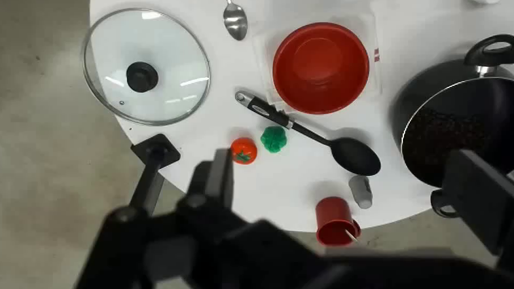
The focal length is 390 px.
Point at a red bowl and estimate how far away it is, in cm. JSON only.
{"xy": [322, 67], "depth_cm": 71.1}
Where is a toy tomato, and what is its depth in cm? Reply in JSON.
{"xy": [243, 150], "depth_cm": 80.1}
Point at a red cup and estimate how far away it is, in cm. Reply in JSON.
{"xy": [334, 219], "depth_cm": 83.6}
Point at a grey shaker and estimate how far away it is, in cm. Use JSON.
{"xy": [361, 191], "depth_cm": 83.9}
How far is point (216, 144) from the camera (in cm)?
84.0
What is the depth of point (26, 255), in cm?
205.3
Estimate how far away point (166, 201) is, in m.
1.78
